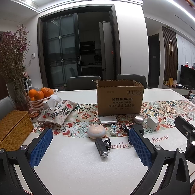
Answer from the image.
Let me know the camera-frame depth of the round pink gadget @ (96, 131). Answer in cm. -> around 31.7 centimeters
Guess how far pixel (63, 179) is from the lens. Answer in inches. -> around 6.6 inches
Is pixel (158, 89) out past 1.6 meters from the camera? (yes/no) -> no
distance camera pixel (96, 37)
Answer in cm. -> around 246.9 centimeters
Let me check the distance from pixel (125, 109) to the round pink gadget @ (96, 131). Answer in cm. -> around 20.3 centimeters
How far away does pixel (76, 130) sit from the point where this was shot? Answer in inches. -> around 14.3 inches
